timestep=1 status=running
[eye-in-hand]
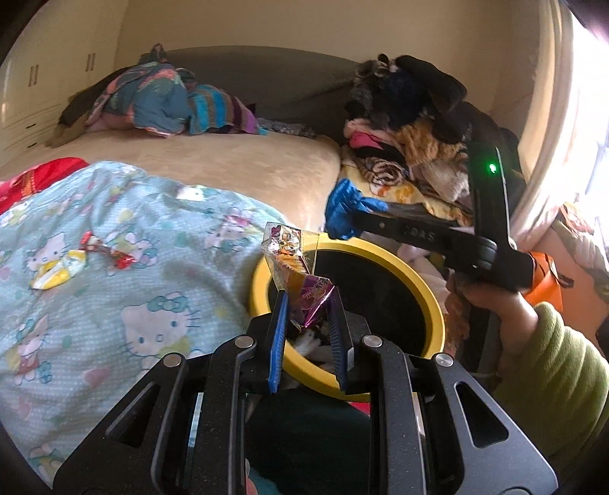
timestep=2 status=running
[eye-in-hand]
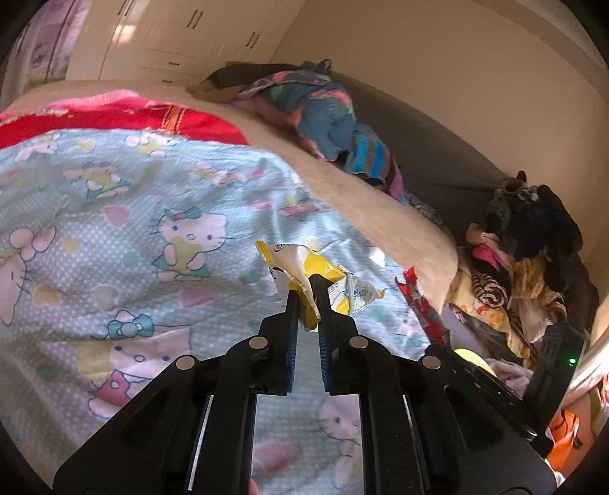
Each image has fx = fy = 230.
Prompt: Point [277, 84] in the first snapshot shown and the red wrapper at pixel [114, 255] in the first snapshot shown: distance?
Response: Approximately 60.4 inches.

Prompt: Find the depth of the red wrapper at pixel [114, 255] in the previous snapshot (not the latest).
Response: Approximately 9.9 inches.

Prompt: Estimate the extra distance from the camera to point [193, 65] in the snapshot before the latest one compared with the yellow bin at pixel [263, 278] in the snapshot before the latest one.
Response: Approximately 41.2 inches.

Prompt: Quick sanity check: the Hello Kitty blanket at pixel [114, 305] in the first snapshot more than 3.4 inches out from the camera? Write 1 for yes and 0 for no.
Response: 1

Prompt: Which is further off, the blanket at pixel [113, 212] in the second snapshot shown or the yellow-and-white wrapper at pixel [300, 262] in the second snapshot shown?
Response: The blanket.

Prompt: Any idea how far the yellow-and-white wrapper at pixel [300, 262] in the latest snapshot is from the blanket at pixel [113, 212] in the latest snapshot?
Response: Approximately 8.3 inches.

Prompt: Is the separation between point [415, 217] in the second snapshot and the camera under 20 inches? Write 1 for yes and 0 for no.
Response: 0

